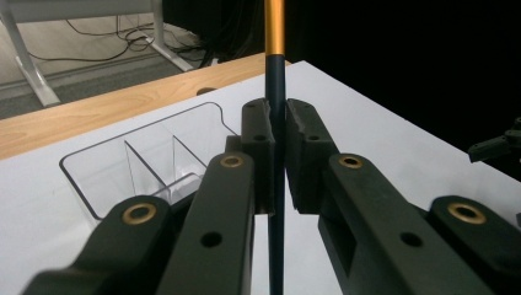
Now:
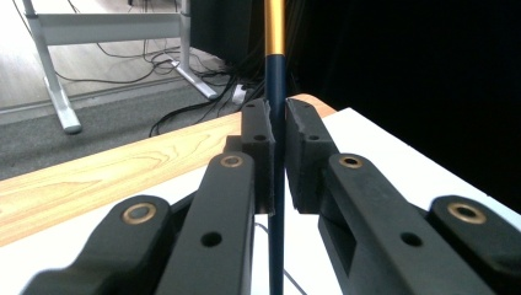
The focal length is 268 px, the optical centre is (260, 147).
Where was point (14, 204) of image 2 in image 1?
[34, 131]
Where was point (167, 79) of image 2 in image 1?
[143, 55]
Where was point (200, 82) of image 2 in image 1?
[177, 58]
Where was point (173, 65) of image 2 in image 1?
[148, 42]
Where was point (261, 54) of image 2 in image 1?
[234, 27]
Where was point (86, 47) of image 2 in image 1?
[56, 25]
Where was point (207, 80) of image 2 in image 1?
[183, 55]
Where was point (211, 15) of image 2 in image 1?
out of view
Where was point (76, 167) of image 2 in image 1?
[77, 107]
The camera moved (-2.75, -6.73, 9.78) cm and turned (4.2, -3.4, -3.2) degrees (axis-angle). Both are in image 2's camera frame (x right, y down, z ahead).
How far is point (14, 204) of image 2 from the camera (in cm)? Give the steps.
Same point in image 1: (34, 131)
Lens distortion: small
Without the rotation = (34, 131) rotated by (-4.2, 3.4, 3.2) degrees = (61, 139)
Parallax in y = 139 - 204 = -65 px
Pixels from centre = 139 - 147 = -8 px
Depth = (focal length * move down - pixels from centre * move ahead) / parallax = (268 * (-6.73) - (-8) * 9.78) / (-65) = (-1803.64 - (-78.24)) / (-65) = -1725.4 / (-65) = 26.5 cm
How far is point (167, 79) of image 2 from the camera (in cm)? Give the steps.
Same point in image 1: (143, 55)
Lens distortion: small
Without the rotation = (143, 55) rotated by (-4.2, 3.4, 3.2) degrees = (168, 73)
Parallax in y = 73 - 79 = -6 px, too small to triangulate
Depth by eye ~ 178.4 cm
